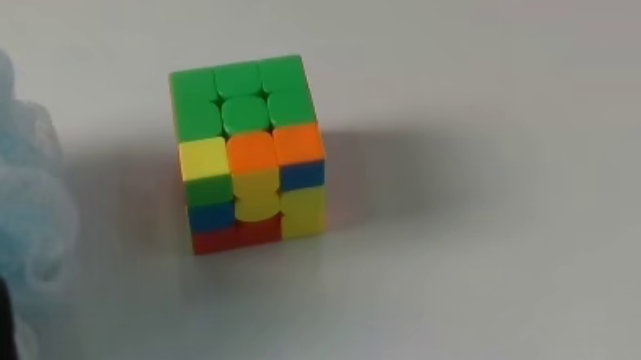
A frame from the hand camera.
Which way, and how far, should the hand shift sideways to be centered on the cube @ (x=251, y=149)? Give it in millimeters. 40 millimeters to the left or so.
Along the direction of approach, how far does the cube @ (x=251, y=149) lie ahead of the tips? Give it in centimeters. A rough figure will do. About 23 centimeters along the axis.
